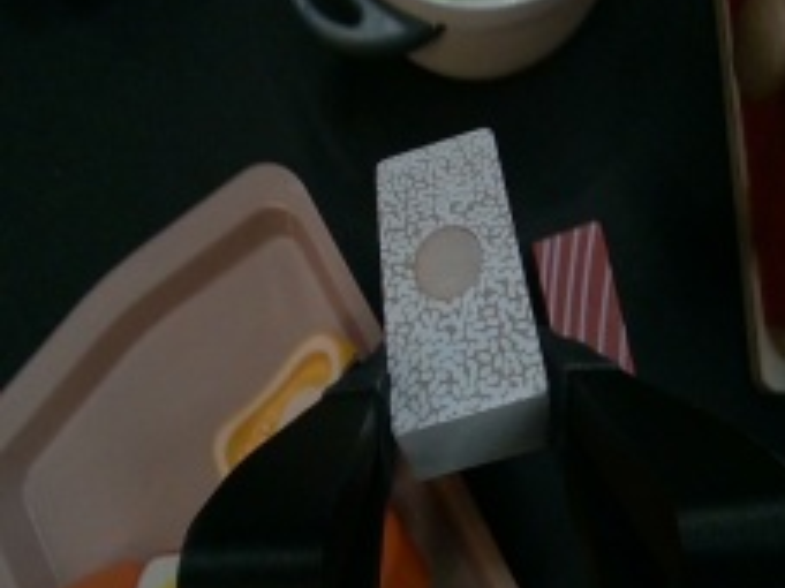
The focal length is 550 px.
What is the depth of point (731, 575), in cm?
7.1
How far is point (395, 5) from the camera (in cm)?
16.2
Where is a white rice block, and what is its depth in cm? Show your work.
Pixel: (461, 309)
Edges: (386, 319), (528, 288)
Size in pixels = sqrt((528 - 386)^2 + (319 - 288)^2) = 145 px
True size: about 3.4 cm
Distance = focal length * true size / size in pixels = 550 * 3.4 / 145 = 12.9 cm
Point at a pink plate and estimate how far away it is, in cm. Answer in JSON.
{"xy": [195, 427], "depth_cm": 20.0}
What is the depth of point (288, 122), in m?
0.214
